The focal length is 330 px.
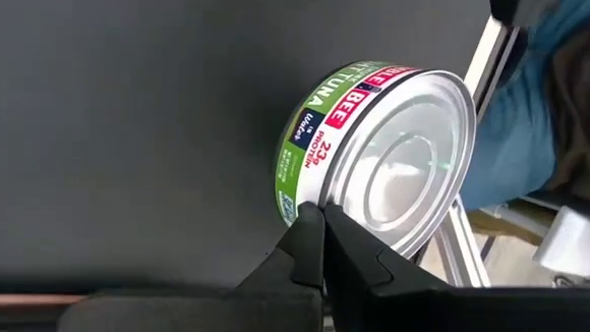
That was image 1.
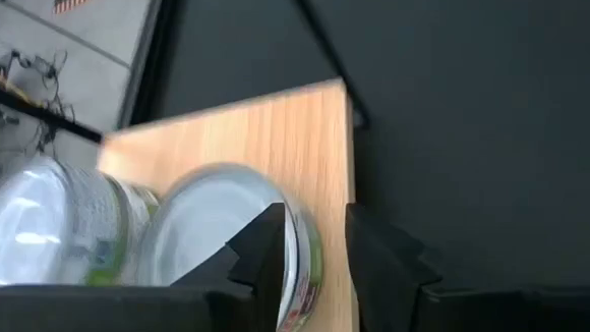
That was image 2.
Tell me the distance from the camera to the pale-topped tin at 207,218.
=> about 15.2 cm
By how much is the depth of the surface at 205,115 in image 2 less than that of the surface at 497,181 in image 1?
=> 36.4 cm
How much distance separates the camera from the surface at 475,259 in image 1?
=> about 23.4 cm
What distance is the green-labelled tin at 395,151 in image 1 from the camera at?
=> about 11.9 cm
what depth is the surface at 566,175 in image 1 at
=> about 62.7 cm
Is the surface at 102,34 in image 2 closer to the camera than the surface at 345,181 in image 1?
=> no
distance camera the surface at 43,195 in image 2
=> about 15.5 cm
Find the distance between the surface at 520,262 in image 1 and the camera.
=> about 201.8 cm
